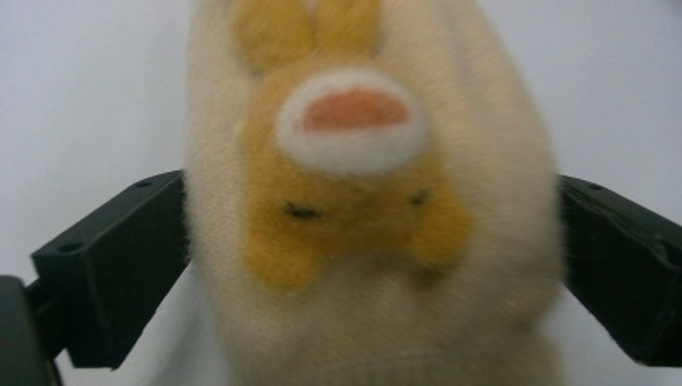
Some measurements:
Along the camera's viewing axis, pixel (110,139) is 11.8 cm out.
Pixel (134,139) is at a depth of 11.8 cm.
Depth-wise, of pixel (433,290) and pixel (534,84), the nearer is pixel (433,290).
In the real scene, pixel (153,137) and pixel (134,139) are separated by 0.6 cm, point to point.
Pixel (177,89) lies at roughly 12.3 cm from the camera.
